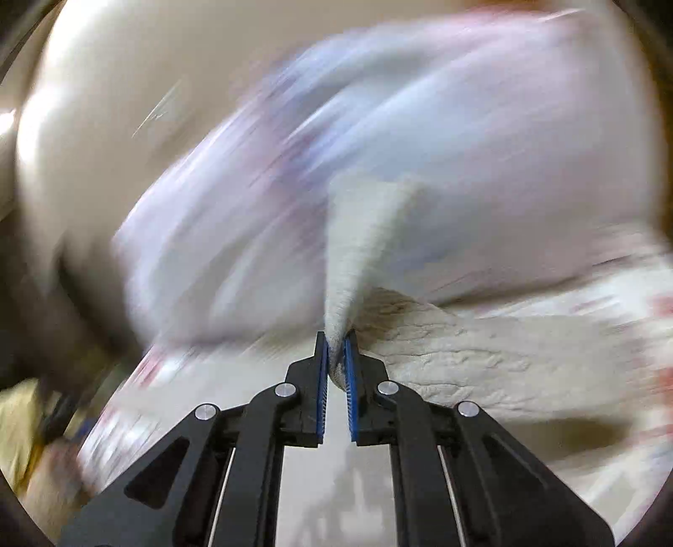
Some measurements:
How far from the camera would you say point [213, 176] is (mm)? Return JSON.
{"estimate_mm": 321}

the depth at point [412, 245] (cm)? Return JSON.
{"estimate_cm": 27.4}

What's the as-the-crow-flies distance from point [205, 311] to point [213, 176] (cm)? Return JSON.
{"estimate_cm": 21.6}

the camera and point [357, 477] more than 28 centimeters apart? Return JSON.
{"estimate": false}

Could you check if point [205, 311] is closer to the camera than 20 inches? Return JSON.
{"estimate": true}

